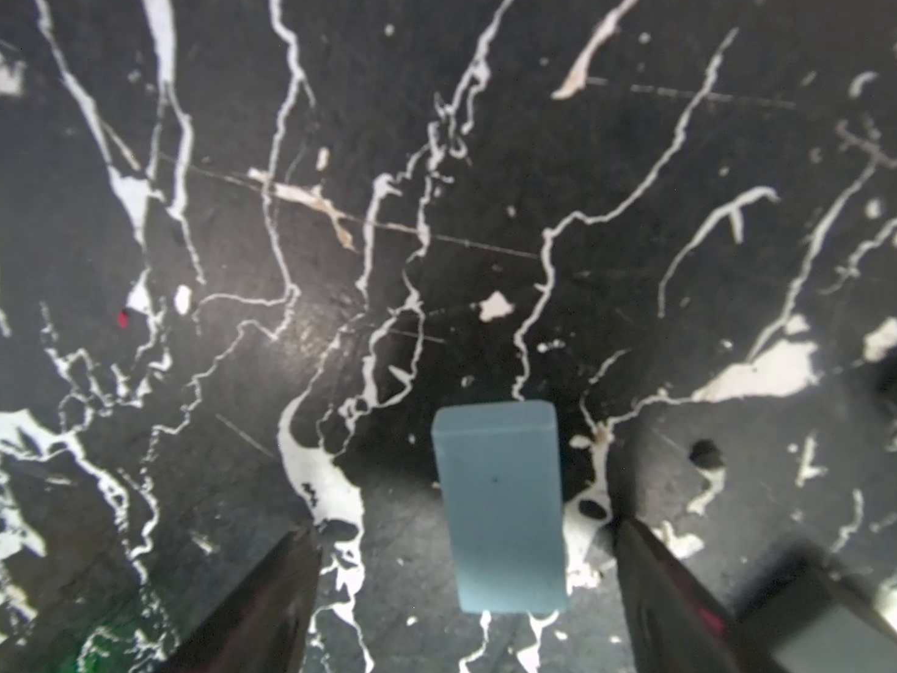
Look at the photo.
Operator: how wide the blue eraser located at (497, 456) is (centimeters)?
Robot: 2.4 cm
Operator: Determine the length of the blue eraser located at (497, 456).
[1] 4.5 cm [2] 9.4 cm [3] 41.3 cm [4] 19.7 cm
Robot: [1]
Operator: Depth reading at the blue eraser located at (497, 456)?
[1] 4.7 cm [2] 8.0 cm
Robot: [2]
